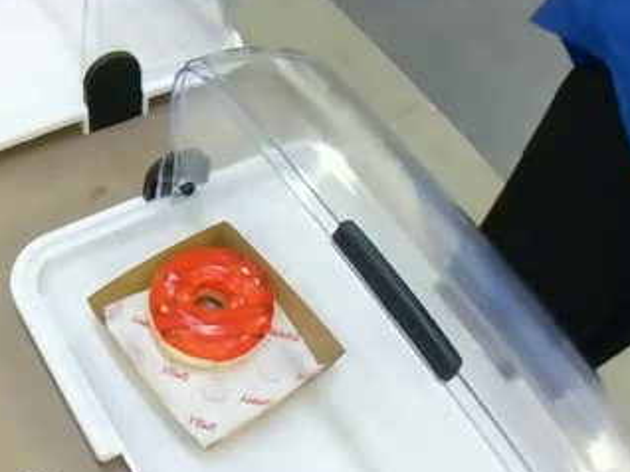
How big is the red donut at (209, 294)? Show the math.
Physical size ≈ 8.8 cm
Opposite edges: (151, 306), (274, 306)
Apparent size = 274 - 151 = 123 px
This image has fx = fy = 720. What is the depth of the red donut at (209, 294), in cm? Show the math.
Depth = focal length * physical size / apparent size = 720 * 8.8 / 123 = 51.5 cm
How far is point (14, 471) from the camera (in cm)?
46.5
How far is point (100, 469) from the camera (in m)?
0.474
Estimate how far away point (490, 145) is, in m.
2.039
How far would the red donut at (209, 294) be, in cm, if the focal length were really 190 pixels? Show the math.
Depth = focal length * physical size / apparent size = 190 * 8.8 / 123 = 13.6 cm
